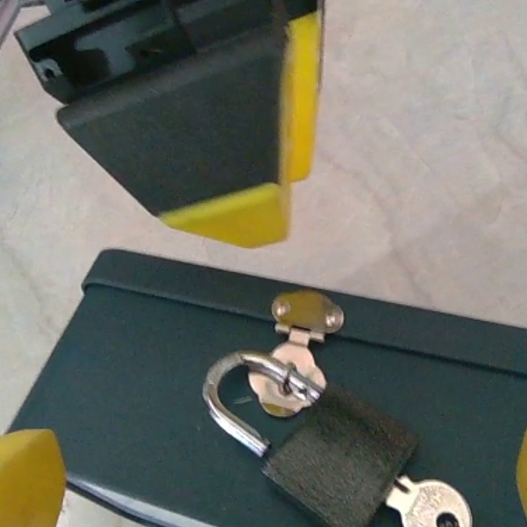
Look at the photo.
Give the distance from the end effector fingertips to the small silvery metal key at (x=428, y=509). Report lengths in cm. 6 centimetres
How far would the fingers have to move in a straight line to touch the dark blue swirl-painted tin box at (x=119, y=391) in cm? 9 centimetres
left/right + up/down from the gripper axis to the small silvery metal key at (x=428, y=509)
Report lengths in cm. 3 centimetres right, 4 centimetres down
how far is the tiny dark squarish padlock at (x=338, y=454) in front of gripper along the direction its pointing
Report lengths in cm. 3 centimetres
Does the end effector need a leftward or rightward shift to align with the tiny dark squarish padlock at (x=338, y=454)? Right
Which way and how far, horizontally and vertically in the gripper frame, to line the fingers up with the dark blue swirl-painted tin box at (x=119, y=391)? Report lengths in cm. 5 centimetres left, 4 centimetres down
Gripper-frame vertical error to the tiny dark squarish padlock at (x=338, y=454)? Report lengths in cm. 3 centimetres down
